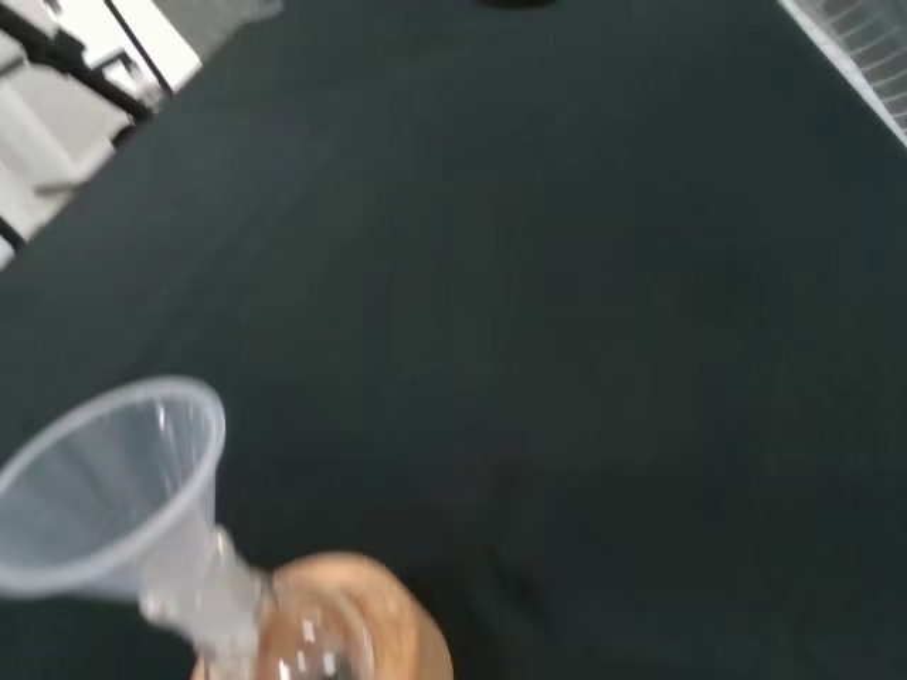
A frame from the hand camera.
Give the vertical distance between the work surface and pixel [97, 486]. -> about 11.6 centimetres
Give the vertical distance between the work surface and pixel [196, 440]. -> about 11.9 centimetres
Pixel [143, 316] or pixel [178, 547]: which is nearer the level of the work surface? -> pixel [143, 316]
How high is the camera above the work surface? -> about 24.7 centimetres
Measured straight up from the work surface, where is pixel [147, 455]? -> about 11.5 centimetres
